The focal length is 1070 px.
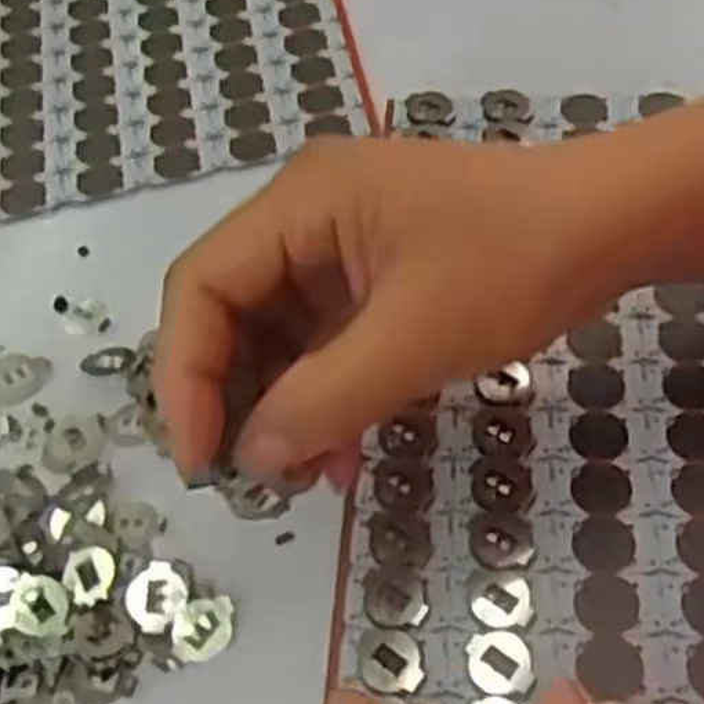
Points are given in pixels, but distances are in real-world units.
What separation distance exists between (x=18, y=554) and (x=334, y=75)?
22.4 cm

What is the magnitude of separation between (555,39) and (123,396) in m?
0.22

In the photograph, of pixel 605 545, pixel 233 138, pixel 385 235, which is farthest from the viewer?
pixel 233 138

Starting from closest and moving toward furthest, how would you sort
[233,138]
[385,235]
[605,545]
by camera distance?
1. [385,235]
2. [605,545]
3. [233,138]

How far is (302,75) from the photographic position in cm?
44.1

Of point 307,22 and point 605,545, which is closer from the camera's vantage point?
point 605,545

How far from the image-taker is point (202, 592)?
1.049ft

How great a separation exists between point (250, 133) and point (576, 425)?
0.18 metres

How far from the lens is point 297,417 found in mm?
262

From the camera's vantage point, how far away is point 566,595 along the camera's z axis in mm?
304

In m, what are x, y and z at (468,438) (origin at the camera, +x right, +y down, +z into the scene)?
(0.037, 0.027, 0.336)

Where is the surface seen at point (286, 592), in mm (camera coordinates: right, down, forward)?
(-19, 71, 320)

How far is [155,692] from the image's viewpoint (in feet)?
1.01

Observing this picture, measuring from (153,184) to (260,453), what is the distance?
0.18 m

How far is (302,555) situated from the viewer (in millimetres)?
326

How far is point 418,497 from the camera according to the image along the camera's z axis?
0.33 metres

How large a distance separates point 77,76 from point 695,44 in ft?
0.84

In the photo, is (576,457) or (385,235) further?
(576,457)

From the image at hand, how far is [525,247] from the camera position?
25.9 cm

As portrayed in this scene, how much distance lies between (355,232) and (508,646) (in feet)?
0.41

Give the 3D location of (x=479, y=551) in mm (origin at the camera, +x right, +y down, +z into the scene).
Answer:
(37, 58, 313)

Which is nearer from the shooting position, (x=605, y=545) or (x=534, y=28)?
(x=605, y=545)

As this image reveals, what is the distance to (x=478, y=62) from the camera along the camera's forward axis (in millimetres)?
427
